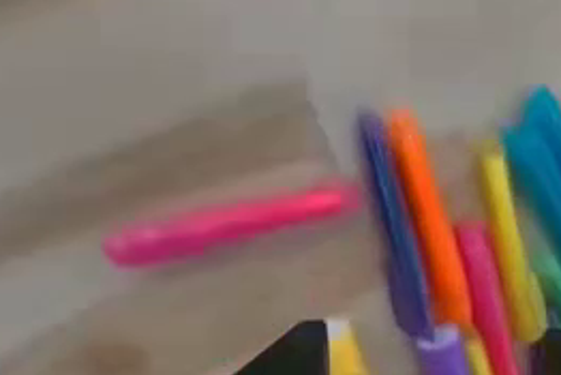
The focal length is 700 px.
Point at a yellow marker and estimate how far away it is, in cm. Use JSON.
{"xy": [519, 281], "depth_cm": 27.2}
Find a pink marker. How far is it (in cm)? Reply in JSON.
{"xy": [157, 241], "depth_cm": 22.5}
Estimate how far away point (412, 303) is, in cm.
26.0
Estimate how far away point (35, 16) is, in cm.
20.4
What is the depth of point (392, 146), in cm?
24.6
